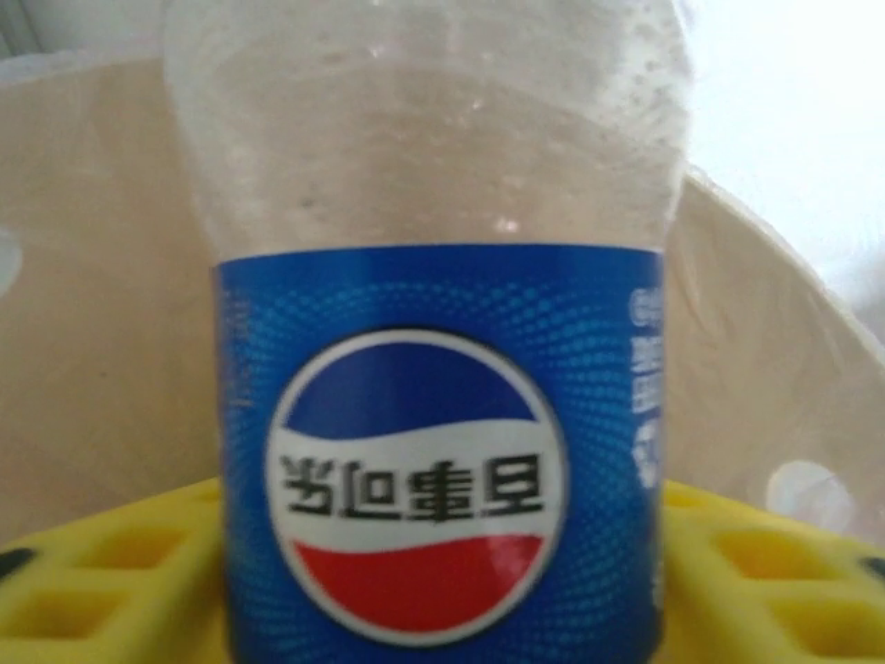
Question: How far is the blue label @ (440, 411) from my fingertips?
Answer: approx. 0.044 metres

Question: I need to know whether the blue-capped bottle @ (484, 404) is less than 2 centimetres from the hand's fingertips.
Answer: no

